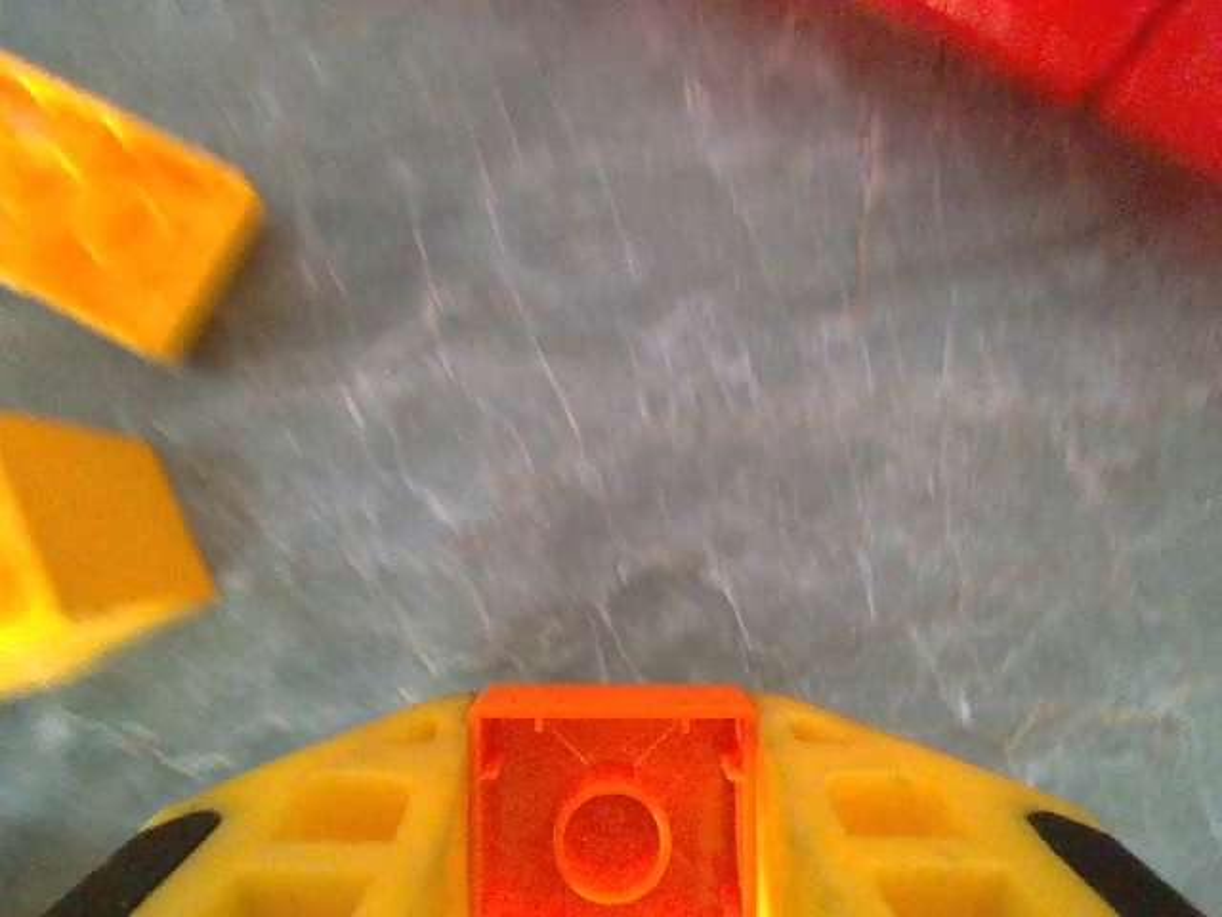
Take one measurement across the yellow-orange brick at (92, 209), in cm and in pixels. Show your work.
True size ≈ 3.2 cm
Edges: (46, 302), (137, 121)
Size in pixels = sqrt((137 - 46)^2 + (302 - 121)^2) = 203 px
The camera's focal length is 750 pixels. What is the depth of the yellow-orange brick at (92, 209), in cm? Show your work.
Depth = focal length * true size / size in pixels = 750 * 3.2 / 203 = 11.8 cm
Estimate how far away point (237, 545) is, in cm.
13.3
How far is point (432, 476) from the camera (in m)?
0.14
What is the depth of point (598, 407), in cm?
13.6
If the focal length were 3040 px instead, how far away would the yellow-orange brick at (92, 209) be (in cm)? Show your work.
Depth = focal length * true size / size in pixels = 3040 * 3.2 / 203 = 47.9 cm
